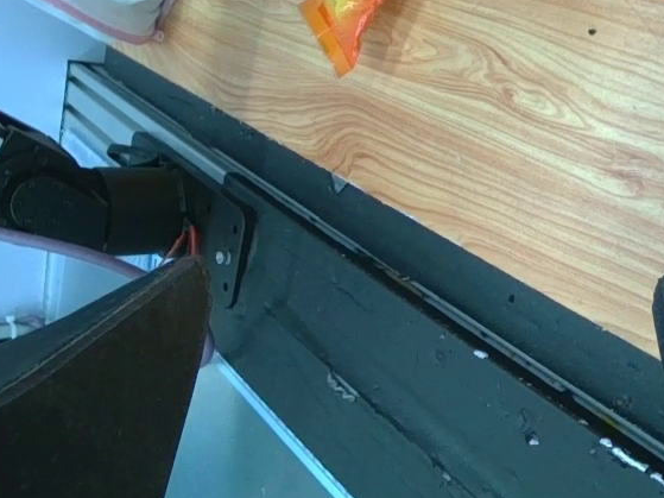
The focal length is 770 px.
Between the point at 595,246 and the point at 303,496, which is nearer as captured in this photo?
the point at 595,246

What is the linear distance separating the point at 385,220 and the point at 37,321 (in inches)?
23.48

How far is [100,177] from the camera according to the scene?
520mm

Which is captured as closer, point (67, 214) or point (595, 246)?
point (595, 246)

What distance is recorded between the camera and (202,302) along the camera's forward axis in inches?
6.07

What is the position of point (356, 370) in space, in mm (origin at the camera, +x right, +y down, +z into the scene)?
(15, 64, 419)

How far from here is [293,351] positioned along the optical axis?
1.534ft

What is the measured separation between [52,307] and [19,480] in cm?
82.9

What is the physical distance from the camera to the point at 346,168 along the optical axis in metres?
0.423

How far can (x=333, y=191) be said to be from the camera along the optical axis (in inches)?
18.23

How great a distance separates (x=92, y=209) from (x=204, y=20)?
0.531 feet

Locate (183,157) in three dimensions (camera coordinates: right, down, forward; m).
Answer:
(-0.108, -0.069, 0.583)

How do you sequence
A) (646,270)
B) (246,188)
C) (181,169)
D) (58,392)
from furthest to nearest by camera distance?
(181,169)
(246,188)
(646,270)
(58,392)

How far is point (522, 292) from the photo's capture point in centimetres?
34.5

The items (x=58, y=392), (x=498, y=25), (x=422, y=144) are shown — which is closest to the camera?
(x=58, y=392)

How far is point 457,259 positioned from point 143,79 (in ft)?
1.396

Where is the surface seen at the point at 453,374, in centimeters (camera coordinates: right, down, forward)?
(5.7, 5.8, 35.9)

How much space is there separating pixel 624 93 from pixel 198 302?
7.68 inches

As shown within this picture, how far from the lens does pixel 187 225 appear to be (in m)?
0.552

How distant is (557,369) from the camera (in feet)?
1.102

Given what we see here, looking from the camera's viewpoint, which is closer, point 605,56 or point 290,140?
point 605,56

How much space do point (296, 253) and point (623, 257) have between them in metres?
0.227

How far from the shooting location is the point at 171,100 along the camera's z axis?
0.654 meters
